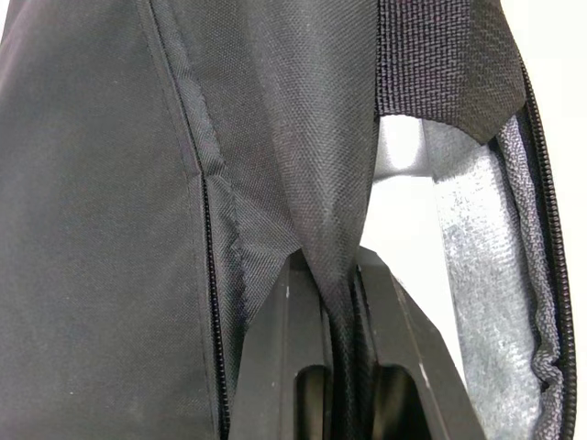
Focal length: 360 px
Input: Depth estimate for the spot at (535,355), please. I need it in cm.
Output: 9.0
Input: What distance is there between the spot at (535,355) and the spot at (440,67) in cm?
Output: 7.4
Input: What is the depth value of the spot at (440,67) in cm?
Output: 8.2
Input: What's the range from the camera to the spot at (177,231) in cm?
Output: 11.8
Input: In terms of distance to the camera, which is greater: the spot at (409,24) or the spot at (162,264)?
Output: spot at (162,264)
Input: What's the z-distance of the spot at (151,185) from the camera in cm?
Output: 12.7
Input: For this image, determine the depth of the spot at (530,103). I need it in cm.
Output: 9.3
